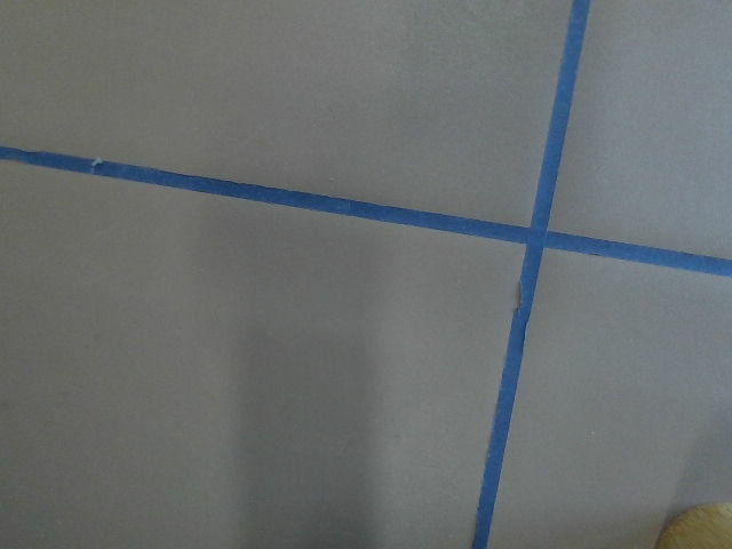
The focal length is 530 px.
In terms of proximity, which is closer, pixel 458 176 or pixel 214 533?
pixel 458 176

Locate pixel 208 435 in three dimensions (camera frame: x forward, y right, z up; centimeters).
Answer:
(34.7, -10.4, -10.7)

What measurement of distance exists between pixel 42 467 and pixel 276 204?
0.242m

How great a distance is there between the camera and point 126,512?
355 millimetres

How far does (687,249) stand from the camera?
1.029 feet

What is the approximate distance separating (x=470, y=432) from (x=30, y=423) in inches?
11.62

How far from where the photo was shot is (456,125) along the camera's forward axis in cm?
32.2

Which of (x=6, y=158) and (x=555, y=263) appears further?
(x=6, y=158)

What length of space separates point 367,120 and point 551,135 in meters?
0.112

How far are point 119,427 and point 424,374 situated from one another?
0.206 metres

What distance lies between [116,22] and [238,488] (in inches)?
12.32

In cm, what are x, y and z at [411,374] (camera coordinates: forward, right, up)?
(33.3, 2.8, -6.4)

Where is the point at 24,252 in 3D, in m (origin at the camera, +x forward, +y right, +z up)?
(0.353, -0.229, 0.014)

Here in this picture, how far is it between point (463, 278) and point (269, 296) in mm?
124

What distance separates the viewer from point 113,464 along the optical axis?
35.5 cm

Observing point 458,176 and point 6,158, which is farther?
point 6,158

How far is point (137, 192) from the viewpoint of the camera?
34.3 centimetres

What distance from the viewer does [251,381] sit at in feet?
1.125

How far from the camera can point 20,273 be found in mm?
354

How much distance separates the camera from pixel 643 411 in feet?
1.052

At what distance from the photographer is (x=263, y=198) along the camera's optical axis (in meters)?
0.336
